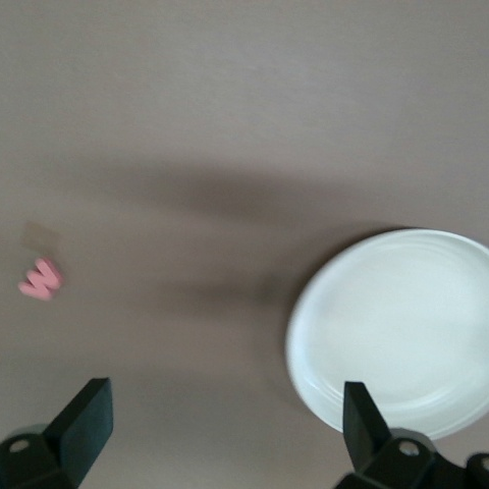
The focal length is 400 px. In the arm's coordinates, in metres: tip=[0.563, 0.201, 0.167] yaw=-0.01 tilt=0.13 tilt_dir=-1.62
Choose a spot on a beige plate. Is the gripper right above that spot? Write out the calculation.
Beige plate: at (409, 331)
Spot straight below the gripper: (243, 266)
Gap right in the image ≈ 0.145 m
Gap up in the image ≈ -0.061 m
Image right, in the arm's axes = (cos(yaw), sin(yaw)) = (cos(-0.01), sin(-0.01)) = (1.000, -0.010)
Image up, in the arm's axes = (-sin(yaw), cos(yaw)) = (0.010, 1.000)
Move = gap right × image right + gap up × image up = 0.145 × (1.000, -0.010) + (-0.061) × (0.010, 1.000) = (0.144, -0.062) m
New position = tip + move = (0.563, 0.201) + (0.144, -0.062) = (0.707, 0.139) m
Distance to move = √(0.144² + (-0.062)²) = 0.157 m
Lined up (within 0.02 m)? 0.157 ≥ 0.02, so no
